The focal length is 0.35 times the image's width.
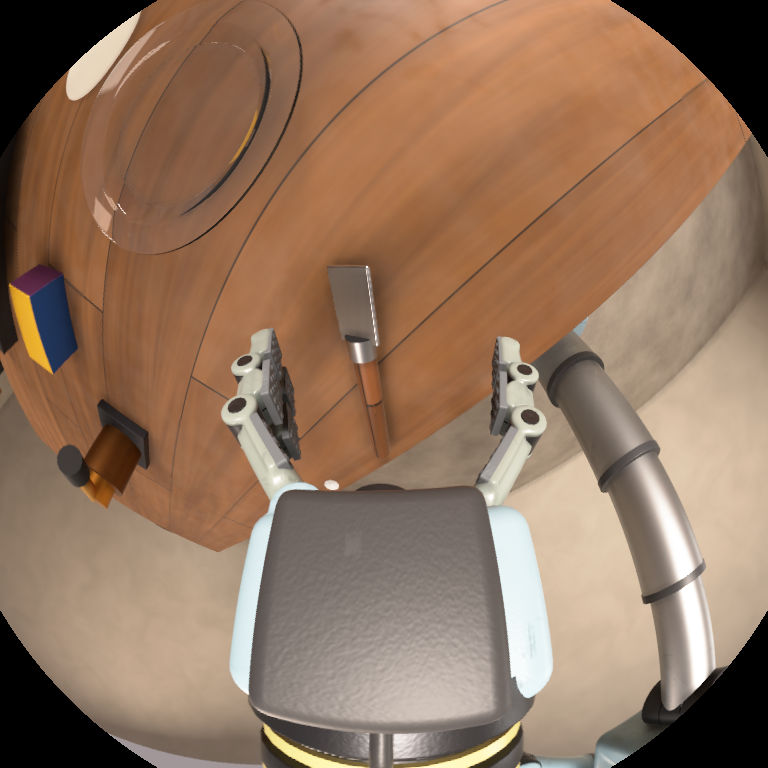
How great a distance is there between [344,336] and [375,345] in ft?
0.068

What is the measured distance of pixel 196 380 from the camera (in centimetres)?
19.9

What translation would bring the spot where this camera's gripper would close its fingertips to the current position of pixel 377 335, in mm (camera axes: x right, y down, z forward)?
(-6, -12, 9)

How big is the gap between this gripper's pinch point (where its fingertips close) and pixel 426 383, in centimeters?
6.6

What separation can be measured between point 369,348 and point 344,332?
0.065ft

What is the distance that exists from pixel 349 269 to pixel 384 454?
0.163 m

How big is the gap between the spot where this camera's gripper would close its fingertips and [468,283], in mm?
67

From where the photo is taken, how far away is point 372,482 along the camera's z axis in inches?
73.22

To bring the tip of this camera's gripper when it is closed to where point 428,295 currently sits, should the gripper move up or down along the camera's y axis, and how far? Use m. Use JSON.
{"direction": "up", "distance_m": 0.038}

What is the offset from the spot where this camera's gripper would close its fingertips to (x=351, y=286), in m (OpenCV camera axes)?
(-0.020, -0.036, -0.007)

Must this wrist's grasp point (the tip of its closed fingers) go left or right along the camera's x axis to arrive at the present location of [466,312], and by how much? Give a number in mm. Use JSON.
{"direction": "right", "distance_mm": 51}

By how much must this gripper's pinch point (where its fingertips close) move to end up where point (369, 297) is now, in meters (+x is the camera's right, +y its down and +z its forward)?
(-0.010, -0.030, -0.007)

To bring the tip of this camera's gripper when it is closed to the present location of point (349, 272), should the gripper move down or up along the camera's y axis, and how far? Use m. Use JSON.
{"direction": "up", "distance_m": 0.042}

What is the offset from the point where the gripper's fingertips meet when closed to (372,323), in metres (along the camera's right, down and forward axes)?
(-0.009, -0.018, 0.003)

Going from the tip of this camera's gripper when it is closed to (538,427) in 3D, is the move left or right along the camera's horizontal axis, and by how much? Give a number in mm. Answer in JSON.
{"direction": "right", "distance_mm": 54}

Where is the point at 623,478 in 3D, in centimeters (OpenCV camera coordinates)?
(39.7, 15.7, 30.0)

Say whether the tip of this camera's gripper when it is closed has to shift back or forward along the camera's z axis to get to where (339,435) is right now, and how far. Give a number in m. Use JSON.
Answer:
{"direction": "forward", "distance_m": 0.097}

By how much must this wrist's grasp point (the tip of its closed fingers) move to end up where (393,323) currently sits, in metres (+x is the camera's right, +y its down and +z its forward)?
(0.004, -0.022, 0.024)

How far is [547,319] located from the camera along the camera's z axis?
0.536 feet

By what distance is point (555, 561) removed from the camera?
139.7 centimetres
